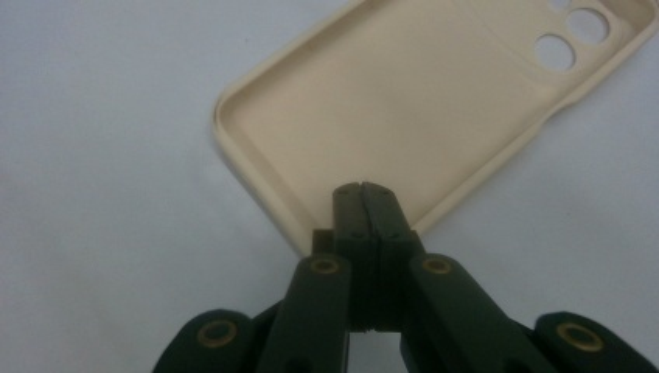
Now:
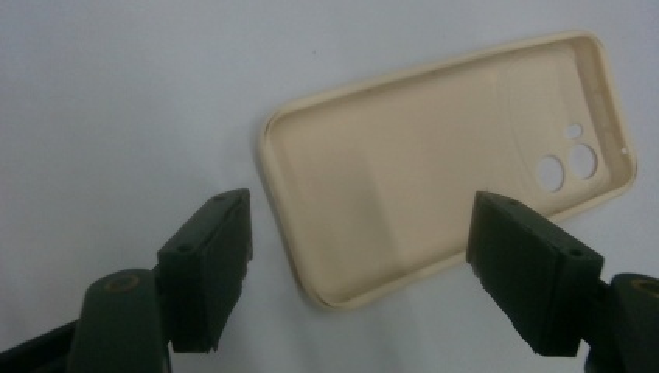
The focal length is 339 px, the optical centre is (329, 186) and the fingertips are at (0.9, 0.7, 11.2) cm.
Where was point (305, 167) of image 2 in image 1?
[274, 144]
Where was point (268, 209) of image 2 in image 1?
[250, 200]
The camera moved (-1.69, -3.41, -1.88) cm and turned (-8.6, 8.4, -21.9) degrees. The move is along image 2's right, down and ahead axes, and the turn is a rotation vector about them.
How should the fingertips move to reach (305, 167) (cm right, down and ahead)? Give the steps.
Match in image 1: (274, 144)
Lens distortion: small
Without the rotation = (274, 144) rotated by (8.6, -8.4, 21.9) degrees = (251, 61)
Disparity in y = 61 - 167 = -106 px
Pixels from centre = 61 - 186 = -125 px
Depth = (focal length * move down - pixels from centre * move ahead) / disparity = (339 * (-3.41) - (-125) * (-1.88)) / (-106) = (-1155.99 - 235) / (-106) = -1390.99 / (-106) = 13.1 cm
Right of the camera = (x - centre x) * depth / focal length = (305 - 329) * 13.1 / 339 = -0.9 cm
Down from the camera = (y - centre y) * depth / focal length = (167 - 186) * 13.1 / 339 = -0.7 cm
From the fingertips = (right, down, depth) - fingertips = (-0.9, -0.7, 13.1) - (0.9, 0.7, 11.2) = (-1.8, -1.4, 1.9) cm
Between the fingers? no
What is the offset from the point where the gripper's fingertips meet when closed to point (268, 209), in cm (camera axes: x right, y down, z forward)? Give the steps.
Match in image 1: (250, 200)
Lens distortion: small
Without the rotation = (250, 200) rotated by (8.6, -8.4, 21.9) degrees = (206, 107)
Disparity in y = 107 - 209 = -102 px
Pixels from centre = 107 - 186 = -79 px
Depth = (focal length * move down - pixels from centre * move ahead) / disparity = (339 * (-3.41) - (-79) * (-1.88)) / (-102) = (-1155.99 - 148.52) / (-102) = -1304.51 / (-102) = 12.8 cm
Right of the camera = (x - centre x) * depth / focal length = (268 - 329) * 12.8 / 339 = -2.3 cm
Down from the camera = (y - centre y) * depth / focal length = (209 - 186) * 12.8 / 339 = 0.9 cm
From the fingertips = (right, down, depth) - fingertips = (-2.3, 0.9, 12.8) - (0.9, 0.7, 11.2) = (-3.2, 0.2, 1.6) cm
Between the fingers? maybe
